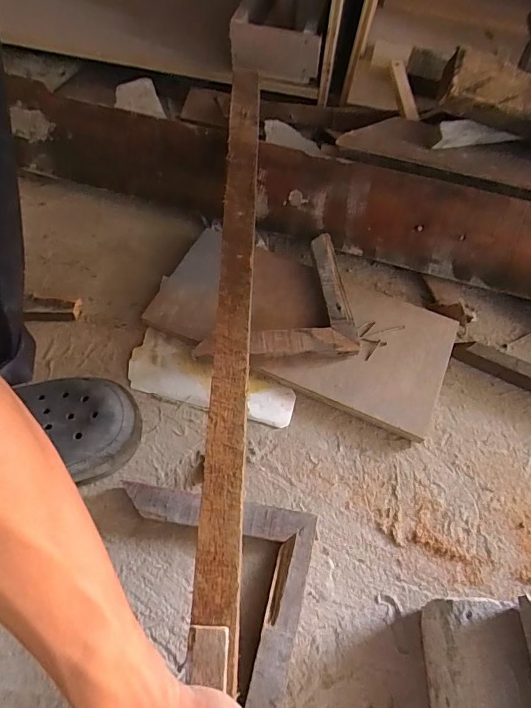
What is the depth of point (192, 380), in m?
0.512
